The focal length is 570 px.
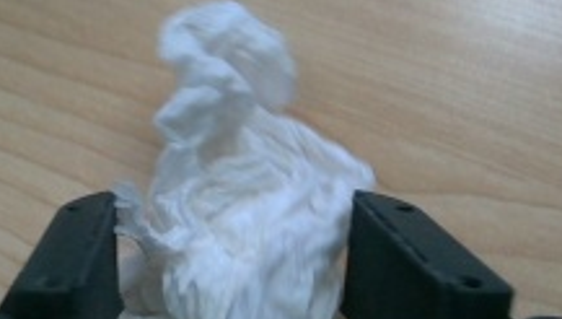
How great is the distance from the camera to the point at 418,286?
0.076 metres

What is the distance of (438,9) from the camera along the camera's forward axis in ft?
0.559

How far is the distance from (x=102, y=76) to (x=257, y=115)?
0.172 ft

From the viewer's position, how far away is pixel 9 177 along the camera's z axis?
0.414 feet

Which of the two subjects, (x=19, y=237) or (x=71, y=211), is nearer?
(x=71, y=211)

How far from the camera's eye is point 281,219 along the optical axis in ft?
0.323

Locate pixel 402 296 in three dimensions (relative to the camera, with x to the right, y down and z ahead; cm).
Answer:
(1.6, 1.9, 8.0)

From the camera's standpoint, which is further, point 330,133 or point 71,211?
point 330,133

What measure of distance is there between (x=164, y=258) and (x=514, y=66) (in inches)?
4.37

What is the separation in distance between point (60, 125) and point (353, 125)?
73mm

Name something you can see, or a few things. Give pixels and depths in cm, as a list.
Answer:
- tissue (234, 154): 11.2 cm

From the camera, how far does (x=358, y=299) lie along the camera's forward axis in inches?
3.70

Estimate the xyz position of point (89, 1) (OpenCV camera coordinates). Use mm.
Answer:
(-57, -47, 164)

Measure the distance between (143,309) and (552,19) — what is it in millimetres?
139

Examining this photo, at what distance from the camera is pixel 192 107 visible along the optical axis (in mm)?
109

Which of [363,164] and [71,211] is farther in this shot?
[363,164]

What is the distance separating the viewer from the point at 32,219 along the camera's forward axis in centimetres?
12.0

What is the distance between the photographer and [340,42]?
0.524 feet
